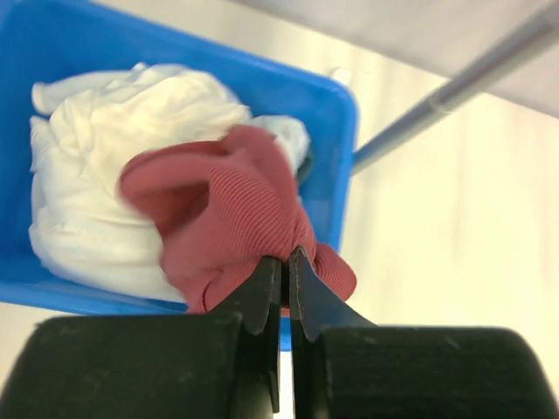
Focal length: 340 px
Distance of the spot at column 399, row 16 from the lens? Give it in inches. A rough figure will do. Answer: 20
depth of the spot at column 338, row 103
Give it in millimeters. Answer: 411
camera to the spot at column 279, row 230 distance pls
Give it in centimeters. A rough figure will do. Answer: 14
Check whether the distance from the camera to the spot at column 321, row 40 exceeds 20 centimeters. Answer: yes
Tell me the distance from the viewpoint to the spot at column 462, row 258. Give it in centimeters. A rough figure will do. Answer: 54
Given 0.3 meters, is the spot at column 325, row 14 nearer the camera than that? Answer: no
